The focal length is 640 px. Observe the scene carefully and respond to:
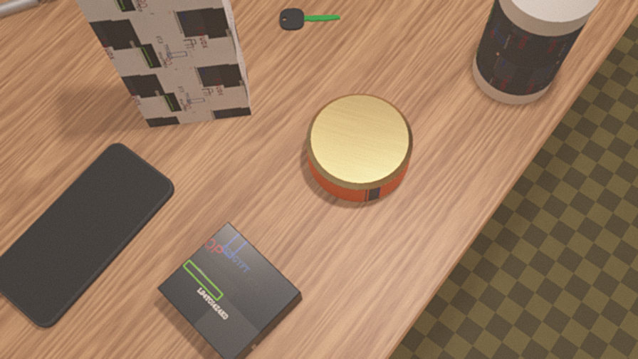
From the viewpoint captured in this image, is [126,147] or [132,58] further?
[126,147]

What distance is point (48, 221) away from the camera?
51.5 centimetres

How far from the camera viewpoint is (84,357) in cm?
48.1

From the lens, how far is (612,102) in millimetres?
1439

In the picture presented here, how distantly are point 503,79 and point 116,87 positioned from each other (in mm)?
334

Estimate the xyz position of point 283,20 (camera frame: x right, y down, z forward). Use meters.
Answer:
(-0.033, -0.146, 0.591)

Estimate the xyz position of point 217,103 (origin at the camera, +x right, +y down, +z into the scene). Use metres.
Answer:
(-0.084, -0.063, 0.531)

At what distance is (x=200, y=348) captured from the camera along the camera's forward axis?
481 millimetres

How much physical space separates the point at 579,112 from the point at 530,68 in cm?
102.0

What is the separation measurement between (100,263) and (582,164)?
3.781ft

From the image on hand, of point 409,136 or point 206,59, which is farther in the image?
point 409,136

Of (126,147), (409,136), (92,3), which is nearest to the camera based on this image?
(92,3)

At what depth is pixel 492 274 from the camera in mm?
1295

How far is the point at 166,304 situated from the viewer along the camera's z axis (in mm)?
495

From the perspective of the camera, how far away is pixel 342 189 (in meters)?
0.501

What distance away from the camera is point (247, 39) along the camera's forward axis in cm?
58.7

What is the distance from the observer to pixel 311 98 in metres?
0.562

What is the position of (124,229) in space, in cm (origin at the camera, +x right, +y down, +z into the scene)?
(-15.4, 3.9, 51.1)

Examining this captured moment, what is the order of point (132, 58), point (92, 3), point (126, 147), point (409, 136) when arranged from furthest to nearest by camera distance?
point (126, 147) > point (409, 136) > point (132, 58) > point (92, 3)

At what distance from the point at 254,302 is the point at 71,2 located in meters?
0.349

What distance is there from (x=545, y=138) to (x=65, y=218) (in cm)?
40.0

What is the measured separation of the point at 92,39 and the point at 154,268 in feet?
0.758
